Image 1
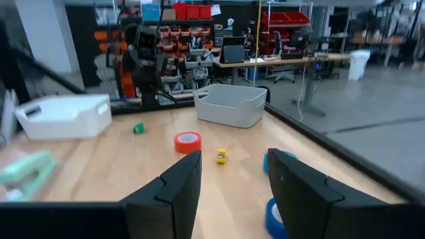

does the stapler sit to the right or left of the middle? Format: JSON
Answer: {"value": "left"}
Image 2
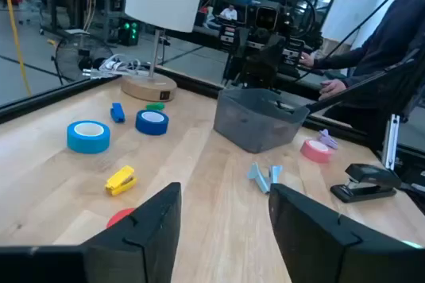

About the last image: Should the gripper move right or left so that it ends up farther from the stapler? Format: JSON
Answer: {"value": "left"}
